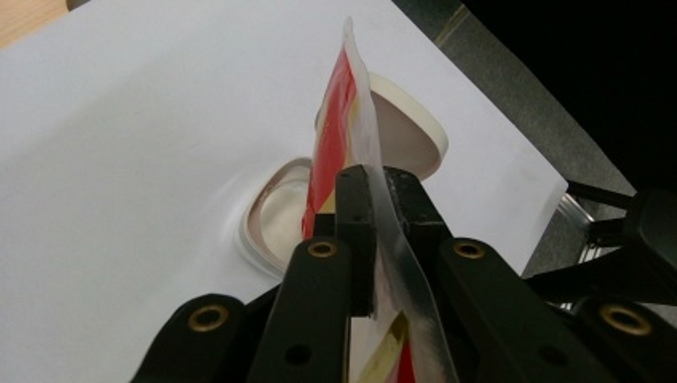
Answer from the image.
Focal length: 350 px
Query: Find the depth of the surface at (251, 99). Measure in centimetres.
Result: about 33.5 cm
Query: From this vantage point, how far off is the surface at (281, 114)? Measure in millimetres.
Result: about 343 mm
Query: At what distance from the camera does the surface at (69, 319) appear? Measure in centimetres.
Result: about 25.3 cm
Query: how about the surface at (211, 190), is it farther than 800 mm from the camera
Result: no
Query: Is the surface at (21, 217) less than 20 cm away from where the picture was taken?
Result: no
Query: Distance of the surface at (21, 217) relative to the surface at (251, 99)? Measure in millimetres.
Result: about 203 mm
